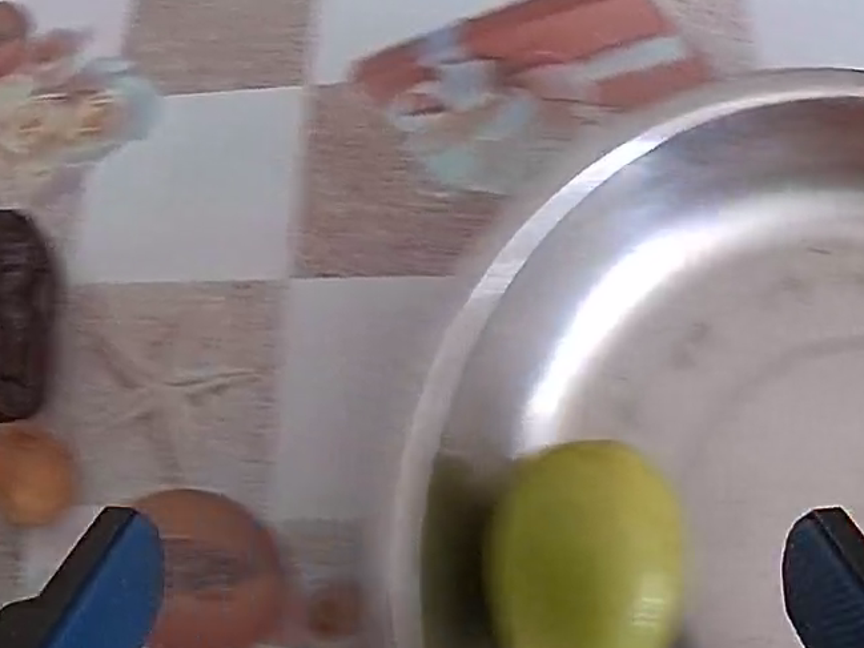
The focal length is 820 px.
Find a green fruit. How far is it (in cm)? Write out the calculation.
Location: (586, 544)
Opposite edges: (486, 566), (683, 566)
Size in pixels = 683 - 486 = 197 px
Physical size ≈ 3.7 cm
Distance = focal length * physical size / size in pixels = 820 * 3.7 / 197 = 15.4 cm
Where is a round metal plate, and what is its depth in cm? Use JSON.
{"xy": [807, 286], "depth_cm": 19.9}
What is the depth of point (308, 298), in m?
0.203
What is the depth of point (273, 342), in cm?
19.9
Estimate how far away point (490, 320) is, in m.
0.169
